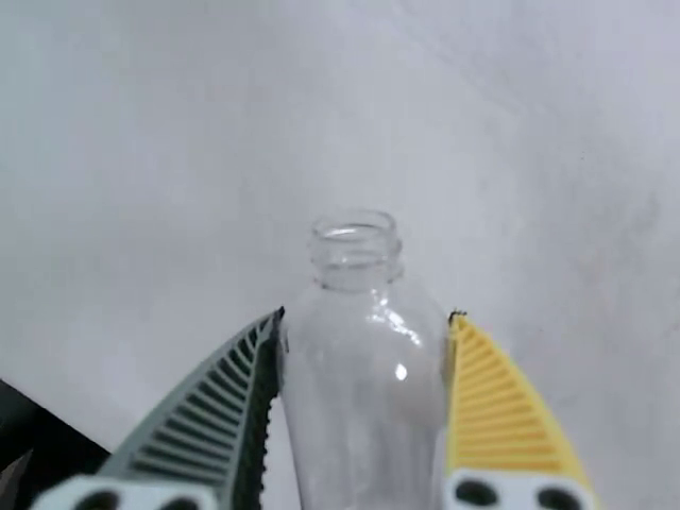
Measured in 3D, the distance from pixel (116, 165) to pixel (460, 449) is 24 centimeters.
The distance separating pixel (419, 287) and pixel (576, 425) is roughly 11 centimeters.
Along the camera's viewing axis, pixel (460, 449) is 9 centimeters out.
